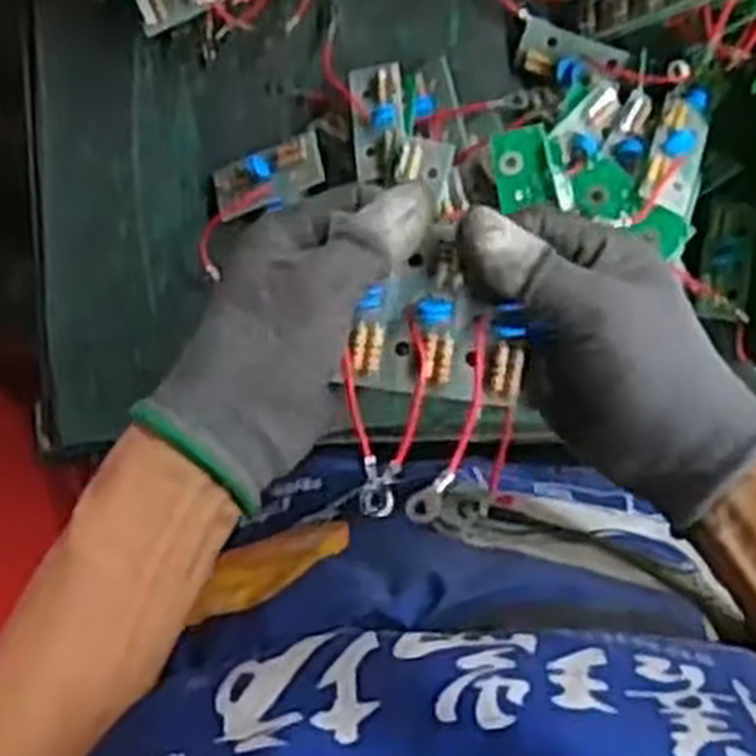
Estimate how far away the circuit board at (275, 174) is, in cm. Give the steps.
Edges: (214, 202), (321, 156)
Real span ≈ 6.6 cm
Apparent span = √((321 - 214)² + (202 - 156)²) = 116 px
Focal length ≈ 1190 px
Depth = focal length × real span / apparent span = 1190 × 6.6 / 116 = 67.7 cm
